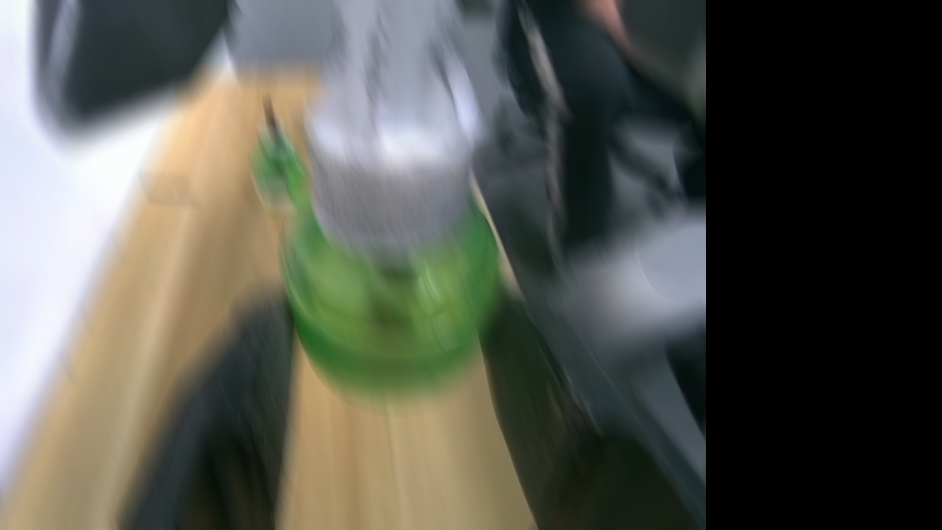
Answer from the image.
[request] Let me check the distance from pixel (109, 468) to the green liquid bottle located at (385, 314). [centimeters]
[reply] 21.1 cm
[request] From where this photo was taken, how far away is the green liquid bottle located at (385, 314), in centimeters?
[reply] 7.4 cm
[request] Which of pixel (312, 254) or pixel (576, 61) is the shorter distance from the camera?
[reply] Pixel (312, 254)
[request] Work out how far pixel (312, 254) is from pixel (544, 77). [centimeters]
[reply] 96.8 cm
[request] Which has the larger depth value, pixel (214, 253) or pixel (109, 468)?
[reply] Pixel (214, 253)
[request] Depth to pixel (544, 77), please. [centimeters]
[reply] 87.7 cm
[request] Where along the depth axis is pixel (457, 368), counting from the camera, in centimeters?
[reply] 8.7 cm
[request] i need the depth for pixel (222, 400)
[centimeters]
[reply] 6.2 cm
